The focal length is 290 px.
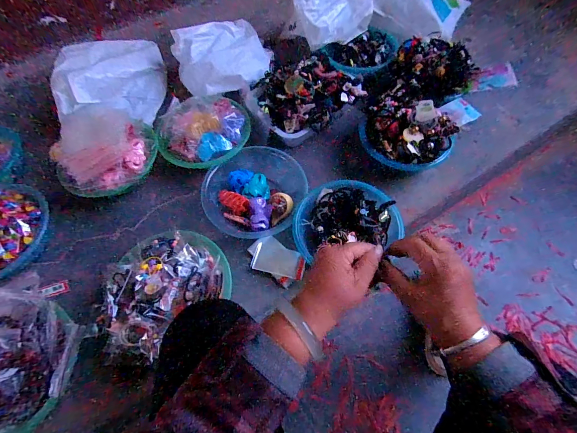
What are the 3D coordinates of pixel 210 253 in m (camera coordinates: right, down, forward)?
(-0.162, 0.076, 0.602)

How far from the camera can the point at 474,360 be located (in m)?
0.281

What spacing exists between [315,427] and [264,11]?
4.645 feet

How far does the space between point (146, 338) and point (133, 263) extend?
0.469ft

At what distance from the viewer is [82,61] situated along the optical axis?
2.839 feet

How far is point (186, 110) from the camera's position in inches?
29.99

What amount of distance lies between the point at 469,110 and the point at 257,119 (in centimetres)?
53.5

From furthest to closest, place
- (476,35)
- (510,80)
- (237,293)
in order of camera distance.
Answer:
(476,35), (510,80), (237,293)

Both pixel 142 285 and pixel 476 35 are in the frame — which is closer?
pixel 142 285

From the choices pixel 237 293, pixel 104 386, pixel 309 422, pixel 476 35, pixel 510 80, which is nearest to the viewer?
pixel 309 422

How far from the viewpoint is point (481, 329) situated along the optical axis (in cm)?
29.0

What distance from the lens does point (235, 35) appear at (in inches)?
35.48

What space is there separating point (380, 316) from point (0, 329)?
0.652m

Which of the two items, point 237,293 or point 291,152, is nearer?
point 237,293

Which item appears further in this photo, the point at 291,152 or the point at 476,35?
the point at 476,35

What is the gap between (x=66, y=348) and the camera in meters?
0.521

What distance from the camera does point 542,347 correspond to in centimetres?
73.7

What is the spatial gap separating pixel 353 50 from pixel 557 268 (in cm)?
88.5

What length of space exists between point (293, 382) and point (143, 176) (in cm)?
60.7

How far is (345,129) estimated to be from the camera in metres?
0.733

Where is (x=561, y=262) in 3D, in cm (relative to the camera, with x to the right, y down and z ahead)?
(79.0, 13.2, 83.7)

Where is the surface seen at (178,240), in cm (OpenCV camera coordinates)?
(-22.2, 4.8, 58.6)

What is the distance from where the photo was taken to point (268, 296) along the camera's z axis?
63.6 cm
